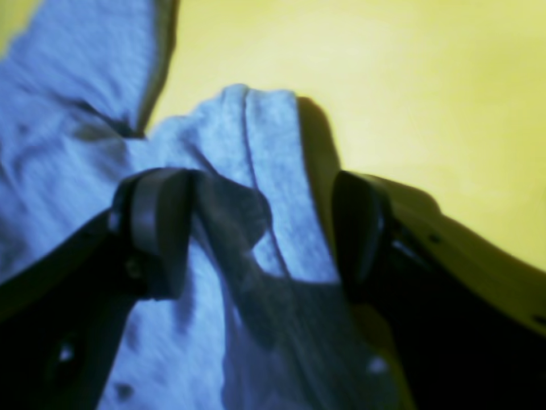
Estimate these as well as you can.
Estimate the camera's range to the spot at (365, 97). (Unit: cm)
11.7 cm

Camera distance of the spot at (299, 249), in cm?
10.4 cm

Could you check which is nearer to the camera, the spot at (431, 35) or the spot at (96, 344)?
The spot at (96, 344)

